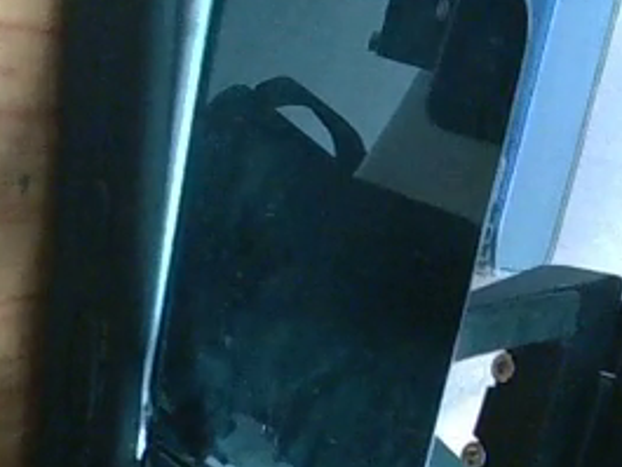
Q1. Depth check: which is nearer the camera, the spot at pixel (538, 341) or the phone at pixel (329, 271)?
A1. That's the phone at pixel (329, 271).

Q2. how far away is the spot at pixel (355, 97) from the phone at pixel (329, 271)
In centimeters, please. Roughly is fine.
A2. Looks like 2 centimeters.

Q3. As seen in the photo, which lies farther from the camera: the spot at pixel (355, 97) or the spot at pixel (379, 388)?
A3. Farther: the spot at pixel (379, 388)

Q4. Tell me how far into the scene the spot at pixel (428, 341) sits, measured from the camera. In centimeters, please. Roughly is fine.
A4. 13 centimeters.

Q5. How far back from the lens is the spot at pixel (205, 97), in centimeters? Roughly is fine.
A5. It's roughly 8 centimeters from the lens.

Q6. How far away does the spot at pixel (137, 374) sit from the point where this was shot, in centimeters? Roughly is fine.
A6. 9 centimeters or so.

